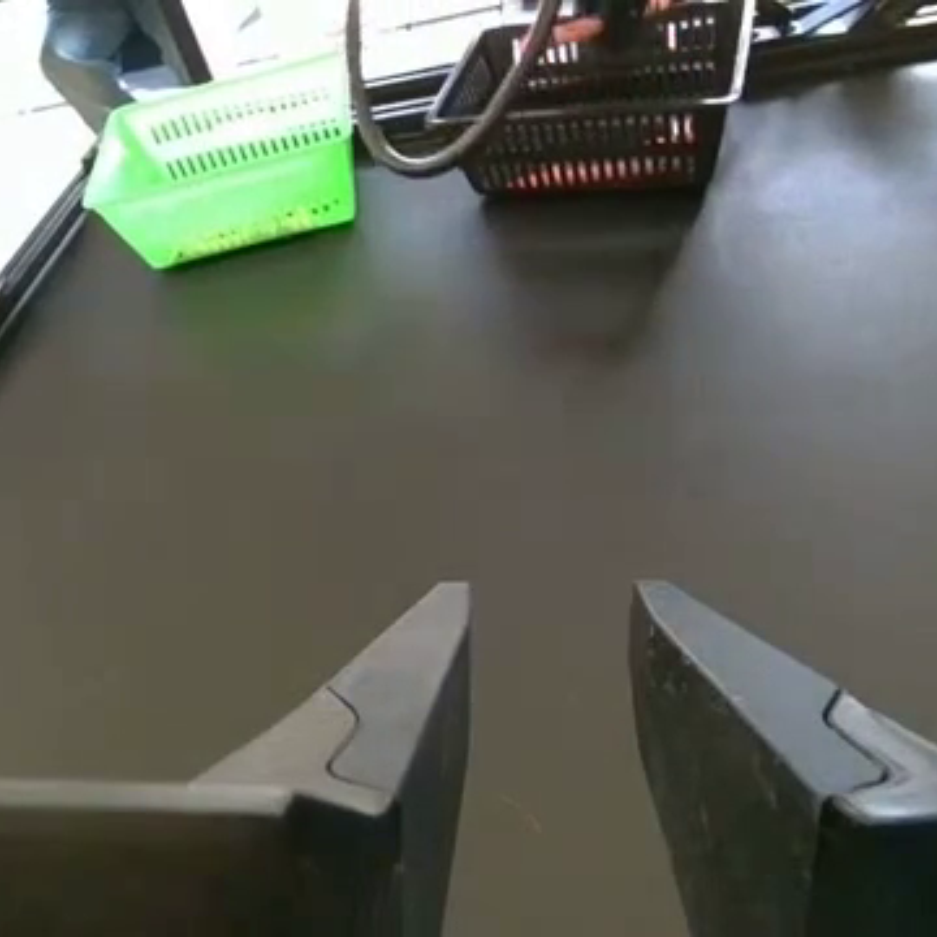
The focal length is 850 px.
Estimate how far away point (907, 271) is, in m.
0.356
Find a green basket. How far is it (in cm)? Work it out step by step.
Pixel: (219, 178)
Opposite edges: (83, 201), (349, 135)
Span in pixels = sqrt((349 - 83)**2 + (201 - 135)**2) = 274 px
Real span ~ 14.8 cm
Distance = focal length * real span / span in pixels = 850 * 14.8 / 274 = 45.9 cm
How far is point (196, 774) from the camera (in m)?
0.267
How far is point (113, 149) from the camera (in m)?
0.504
